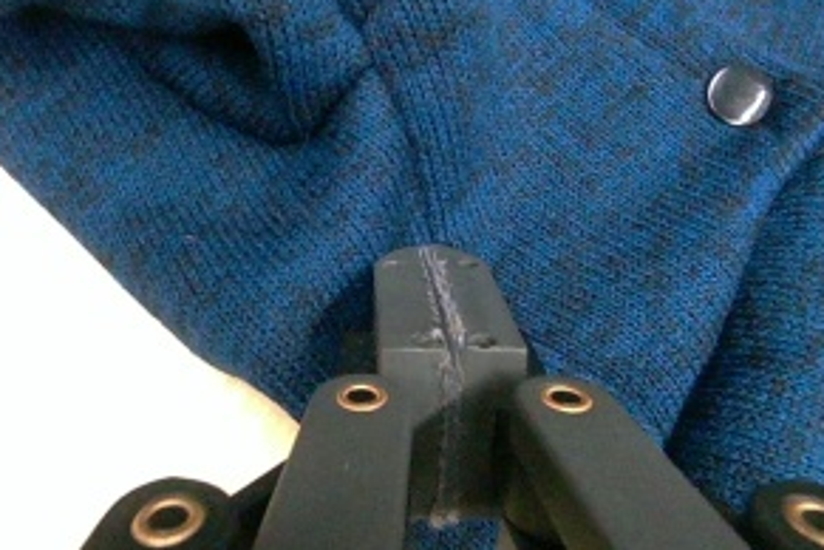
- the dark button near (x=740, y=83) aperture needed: 0.5 inches
